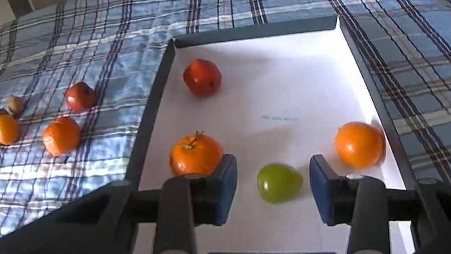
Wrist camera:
For a person standing opposite the camera and facing it, which side of the green fruit @ (x=279, y=183) is the stalked tangerine @ (x=195, y=154) on from their point of view, left or right?
[A] left [B] right
[B]
To check whether a tray fits between them, you run a ruler from the red fruit @ (x=202, y=77) toward the green fruit @ (x=279, y=183). Which way in the picture does it point, right or left?
[A] left [B] right
[B]
If y grows downward from the top of the photo, does the green fruit @ (x=279, y=183) have a bigger y than the red fruit @ (x=202, y=77)?
[A] no [B] yes
[B]
